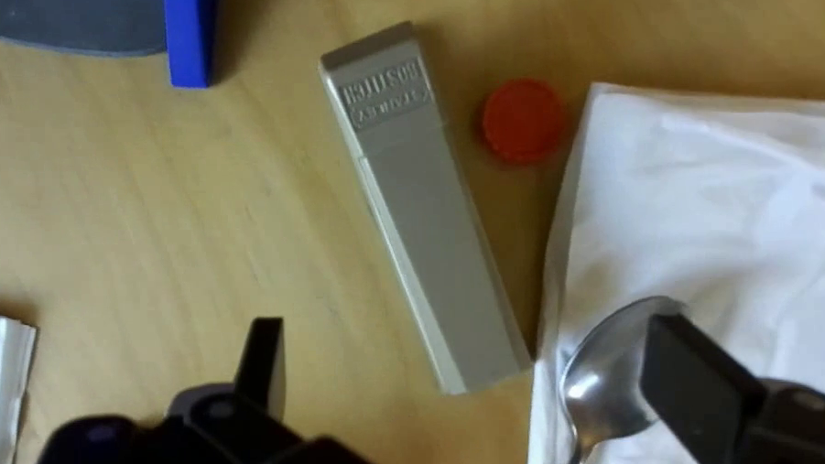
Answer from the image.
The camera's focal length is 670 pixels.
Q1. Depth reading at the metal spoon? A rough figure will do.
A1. Around 245 mm.

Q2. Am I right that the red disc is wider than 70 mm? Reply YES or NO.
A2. NO

